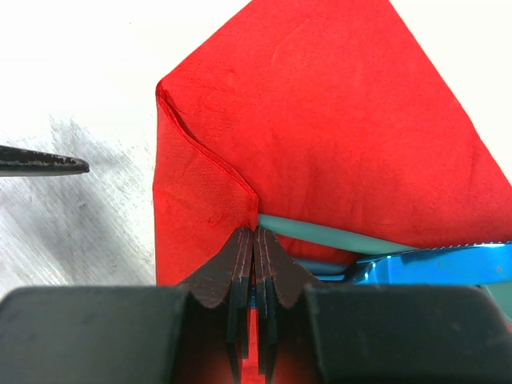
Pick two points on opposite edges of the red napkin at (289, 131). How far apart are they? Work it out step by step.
True size ~ 13.8 cm
Edges: (157, 149), (463, 109)
Apparent size = sqrt((463 - 157)**2 + (149 - 109)**2) = 309 px
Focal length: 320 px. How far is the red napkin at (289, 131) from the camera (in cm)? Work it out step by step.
Distance from the camera = focal length * true size / apparent size = 320 * 13.8 / 309 = 14.3 cm
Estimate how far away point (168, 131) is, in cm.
15.2
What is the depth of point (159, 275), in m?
0.17
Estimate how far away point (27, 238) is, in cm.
18.1
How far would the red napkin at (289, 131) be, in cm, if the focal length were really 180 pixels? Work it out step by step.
Distance from the camera = focal length * true size / apparent size = 180 * 13.8 / 309 = 8.0 cm
